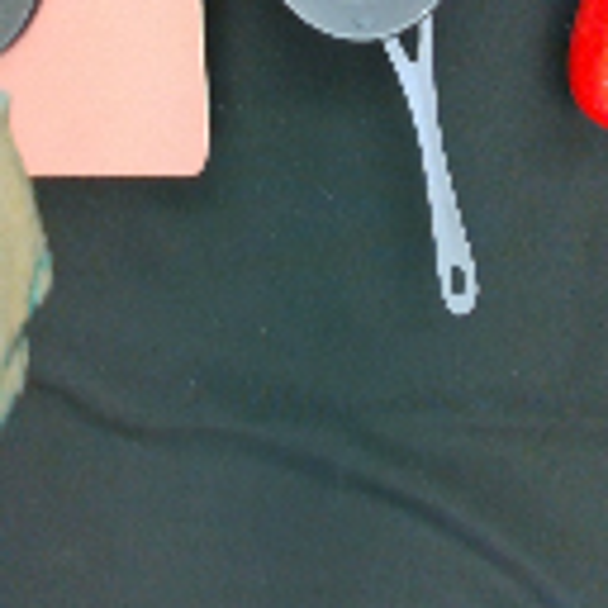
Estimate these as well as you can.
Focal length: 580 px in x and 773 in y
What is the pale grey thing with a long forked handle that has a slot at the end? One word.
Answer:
Pan
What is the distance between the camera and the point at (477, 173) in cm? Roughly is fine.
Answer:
Looking through the camera, the point at (477, 173) is about 32 cm away.
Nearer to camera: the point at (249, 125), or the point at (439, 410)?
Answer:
Of the point at (249, 125) and the point at (439, 410), the lower depth value goes to the point at (249, 125).
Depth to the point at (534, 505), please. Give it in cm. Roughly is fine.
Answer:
The z-distance from the camera to the point at (534, 505) is 38 cm.
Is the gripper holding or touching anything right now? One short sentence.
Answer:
No gripper contact with any object is visible in this view.
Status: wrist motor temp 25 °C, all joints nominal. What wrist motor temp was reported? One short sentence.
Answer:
The wrist motor temp was reported as 25 °C.
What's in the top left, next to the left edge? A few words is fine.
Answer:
a flat pink board-like item
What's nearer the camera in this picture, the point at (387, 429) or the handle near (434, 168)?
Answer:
From the camera's viewpoint, the closer of the point at (387, 429) and the handle near (434, 168) is the handle near (434, 168).
